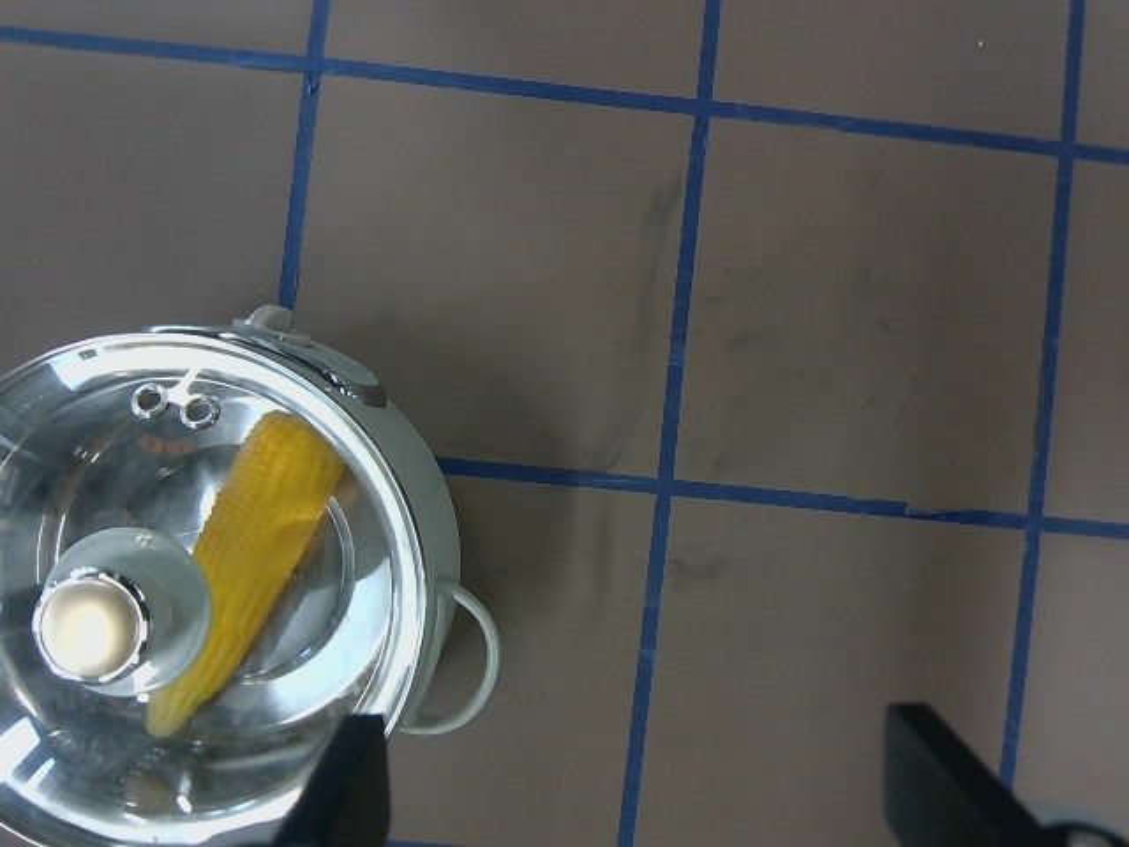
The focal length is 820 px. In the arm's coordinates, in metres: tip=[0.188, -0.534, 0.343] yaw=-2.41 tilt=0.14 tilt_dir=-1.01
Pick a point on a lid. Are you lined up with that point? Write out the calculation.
Lid: pixel (147, 442)
Spot straight below the gripper: (577, 545)
Offset right in the picture: about -0.226 m
Offset up in the picture: about 0.064 m
Picture right, in the arm's axes = (cos(yaw), sin(yaw)) = (cos(-2.41), sin(-2.41)) = (-0.744, -0.668)
Picture up, in the arm's axes = (-sin(yaw), cos(yaw)) = (0.668, -0.744)
Move = offset right * picture right + offset up * picture up = -0.226 * (-0.744, -0.668) + 0.064 * (0.668, -0.744) = (0.211, 0.103) m
New position = tip + move = (0.188, -0.534) + (0.211, 0.103) = (0.399, -0.431) m
Length of the move = sqrt(0.211^2 + 0.103^2) = 0.235 m
Lined up (within 0.02 m)? 0.235 >= 0.02, so no
